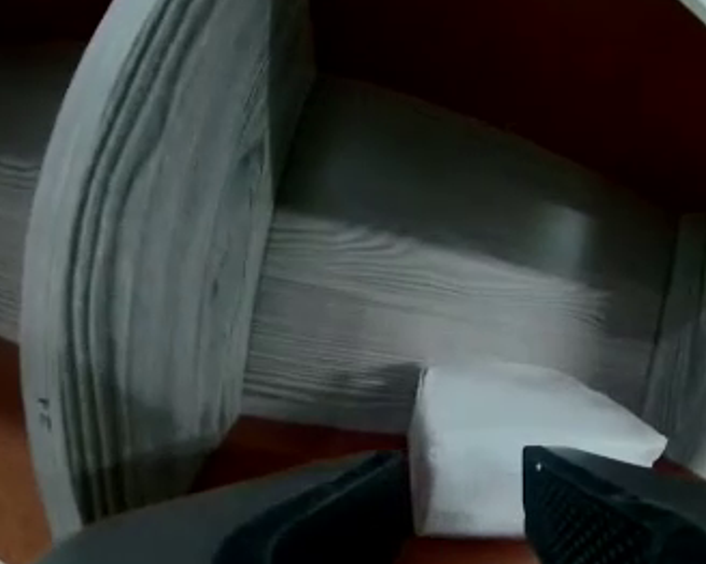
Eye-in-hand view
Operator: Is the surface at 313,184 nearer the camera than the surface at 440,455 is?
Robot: no
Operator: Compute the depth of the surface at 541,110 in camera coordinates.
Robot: 14.4 cm
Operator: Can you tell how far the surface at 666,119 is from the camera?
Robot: 9.9 cm
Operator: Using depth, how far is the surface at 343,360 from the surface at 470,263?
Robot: 9.3 cm
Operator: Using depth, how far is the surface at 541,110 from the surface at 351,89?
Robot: 10.8 cm
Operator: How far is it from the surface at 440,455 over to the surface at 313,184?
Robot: 14.8 cm
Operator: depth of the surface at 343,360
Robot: 18.4 cm
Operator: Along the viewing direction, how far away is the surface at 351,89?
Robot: 17.8 cm
